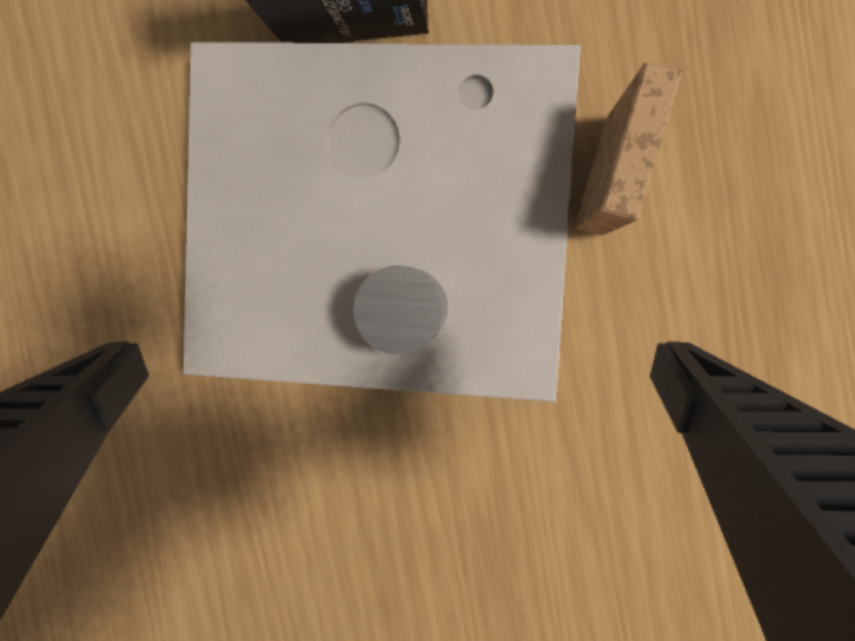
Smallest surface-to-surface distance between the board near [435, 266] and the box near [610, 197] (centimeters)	0.4 cm
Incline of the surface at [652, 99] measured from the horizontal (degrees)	0 degrees
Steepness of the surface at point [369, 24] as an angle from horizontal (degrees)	90 degrees
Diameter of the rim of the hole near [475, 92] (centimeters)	1.3 cm
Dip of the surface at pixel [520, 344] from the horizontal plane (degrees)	0 degrees
